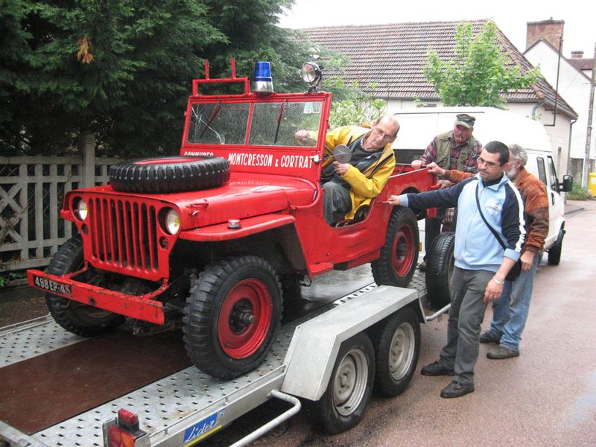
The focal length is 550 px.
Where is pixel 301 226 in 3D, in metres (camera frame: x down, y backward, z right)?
(0.02, -4.27, 0.03)

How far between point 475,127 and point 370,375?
4655mm

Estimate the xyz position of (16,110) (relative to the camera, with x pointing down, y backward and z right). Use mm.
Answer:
(-1240, -6008, -3091)

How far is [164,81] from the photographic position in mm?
6738

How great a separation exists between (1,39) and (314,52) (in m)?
5.46

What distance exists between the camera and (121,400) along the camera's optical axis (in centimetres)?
321

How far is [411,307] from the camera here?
4.65 metres

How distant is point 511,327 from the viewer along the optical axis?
5.52 m

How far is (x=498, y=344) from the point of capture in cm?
588

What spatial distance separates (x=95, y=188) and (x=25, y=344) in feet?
4.04

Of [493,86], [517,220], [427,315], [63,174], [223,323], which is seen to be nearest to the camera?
[223,323]

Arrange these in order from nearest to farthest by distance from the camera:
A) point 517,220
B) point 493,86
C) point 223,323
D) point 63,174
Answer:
point 223,323
point 517,220
point 63,174
point 493,86

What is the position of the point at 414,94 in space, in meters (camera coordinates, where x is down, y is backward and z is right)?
(-4.76, -20.12, 4.29)

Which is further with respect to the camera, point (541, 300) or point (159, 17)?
point (541, 300)

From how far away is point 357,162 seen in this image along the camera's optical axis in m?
5.23

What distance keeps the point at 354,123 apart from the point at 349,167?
7.45 m

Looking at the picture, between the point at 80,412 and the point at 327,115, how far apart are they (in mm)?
2943

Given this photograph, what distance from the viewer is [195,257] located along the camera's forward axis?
157 inches

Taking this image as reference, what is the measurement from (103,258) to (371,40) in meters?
22.3

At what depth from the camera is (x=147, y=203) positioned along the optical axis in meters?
3.53

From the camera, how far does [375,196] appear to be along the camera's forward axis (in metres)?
5.04

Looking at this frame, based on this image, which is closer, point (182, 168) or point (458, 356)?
point (182, 168)

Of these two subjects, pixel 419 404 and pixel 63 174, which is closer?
pixel 419 404
